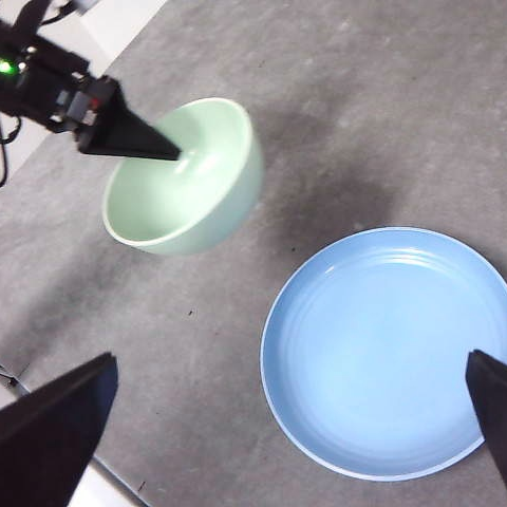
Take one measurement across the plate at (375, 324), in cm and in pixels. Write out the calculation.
Real size ≈ 19.6 cm
Opposite edges: (327, 466), (451, 237)
Size in the image = √((451 - 327)² + (466 - 237)²) = 260 px
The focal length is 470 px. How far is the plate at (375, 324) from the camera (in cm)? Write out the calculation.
Distance from the camera = focal length · real size / size in the image = 470 · 19.6 / 260 = 35.4 cm
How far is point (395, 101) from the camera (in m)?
0.519
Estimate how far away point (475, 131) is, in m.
0.457
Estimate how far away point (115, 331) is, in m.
0.500
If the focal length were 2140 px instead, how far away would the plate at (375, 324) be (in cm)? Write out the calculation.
Distance from the camera = focal length · real size / size in the image = 2140 · 19.6 / 260 = 161.3 cm
